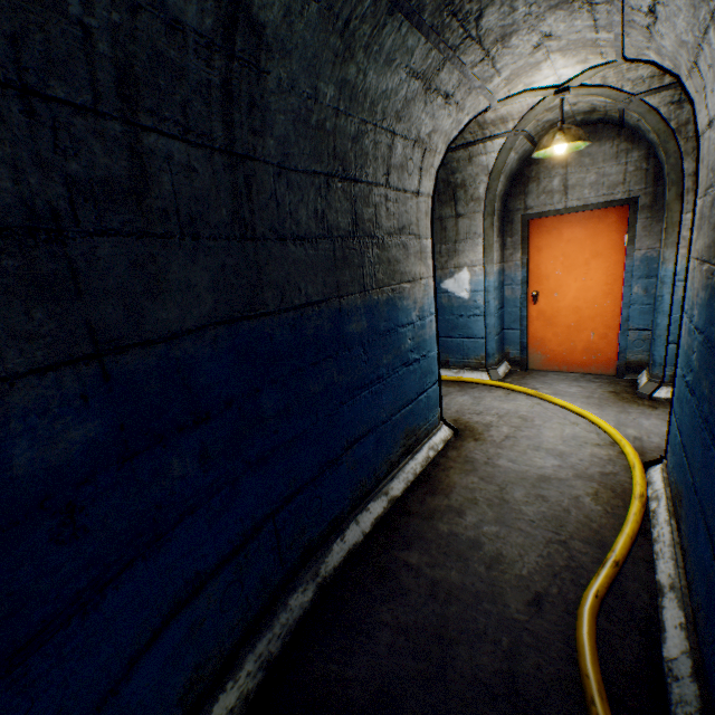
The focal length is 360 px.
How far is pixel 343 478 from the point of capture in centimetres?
230

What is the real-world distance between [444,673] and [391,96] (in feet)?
9.92

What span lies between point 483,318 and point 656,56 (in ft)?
9.95

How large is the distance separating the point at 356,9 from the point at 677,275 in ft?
12.9

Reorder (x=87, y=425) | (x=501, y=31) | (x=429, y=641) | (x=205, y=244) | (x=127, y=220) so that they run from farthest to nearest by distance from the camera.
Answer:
(x=501, y=31), (x=429, y=641), (x=205, y=244), (x=127, y=220), (x=87, y=425)

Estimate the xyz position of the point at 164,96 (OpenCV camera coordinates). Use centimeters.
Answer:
(-64, -87, 119)

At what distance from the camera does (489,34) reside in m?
2.19

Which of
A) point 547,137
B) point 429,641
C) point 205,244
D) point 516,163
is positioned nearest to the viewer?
point 205,244

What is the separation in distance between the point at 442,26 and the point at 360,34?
1.91ft

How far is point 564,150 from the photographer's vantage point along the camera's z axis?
336 centimetres

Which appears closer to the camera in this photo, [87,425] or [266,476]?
[87,425]

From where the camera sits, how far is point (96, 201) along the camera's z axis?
1.04 meters

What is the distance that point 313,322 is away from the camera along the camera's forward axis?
1978 millimetres

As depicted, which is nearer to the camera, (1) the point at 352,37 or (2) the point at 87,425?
(2) the point at 87,425

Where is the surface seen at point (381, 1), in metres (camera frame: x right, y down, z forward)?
(0.11, -1.65, 1.66)

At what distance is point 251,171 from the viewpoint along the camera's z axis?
1564mm

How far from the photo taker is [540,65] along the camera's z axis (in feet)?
8.80

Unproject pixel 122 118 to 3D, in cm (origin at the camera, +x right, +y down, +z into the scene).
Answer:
(-72, -73, 109)

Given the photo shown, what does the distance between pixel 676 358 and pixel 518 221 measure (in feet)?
10.1

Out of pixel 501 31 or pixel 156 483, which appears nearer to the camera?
pixel 156 483

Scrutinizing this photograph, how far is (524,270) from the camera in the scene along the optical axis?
4.96 m

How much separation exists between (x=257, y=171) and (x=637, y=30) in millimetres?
2340

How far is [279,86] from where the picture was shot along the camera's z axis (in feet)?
5.15
